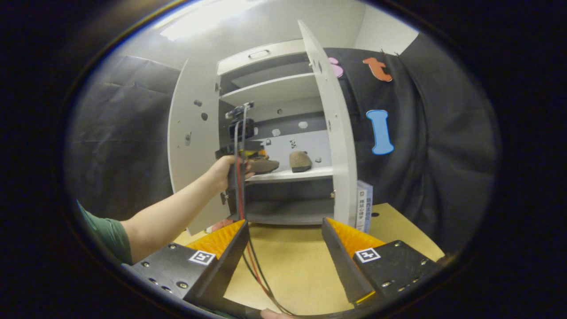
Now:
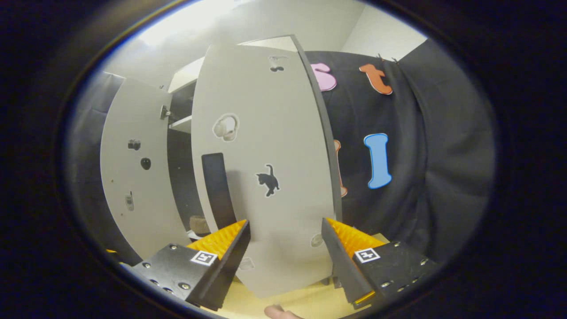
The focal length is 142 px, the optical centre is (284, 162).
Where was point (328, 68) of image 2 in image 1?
[336, 61]
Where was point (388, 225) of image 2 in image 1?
[394, 195]
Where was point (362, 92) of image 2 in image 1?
[365, 79]
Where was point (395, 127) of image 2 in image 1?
[396, 107]
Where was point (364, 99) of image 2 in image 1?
[366, 84]
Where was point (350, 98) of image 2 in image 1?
[354, 83]
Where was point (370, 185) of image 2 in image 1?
[374, 151]
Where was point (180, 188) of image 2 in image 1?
[223, 140]
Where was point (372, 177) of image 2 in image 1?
[375, 144]
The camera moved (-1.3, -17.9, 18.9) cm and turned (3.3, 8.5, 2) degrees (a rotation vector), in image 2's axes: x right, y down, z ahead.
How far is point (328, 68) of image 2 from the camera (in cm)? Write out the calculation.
Same point in image 1: (336, 61)
Lens distortion: too large to triangulate
Depth: about 62.2 cm
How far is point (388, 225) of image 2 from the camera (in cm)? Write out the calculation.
Same point in image 1: (394, 195)
Lens distortion: too large to triangulate
Depth: about 63.9 cm
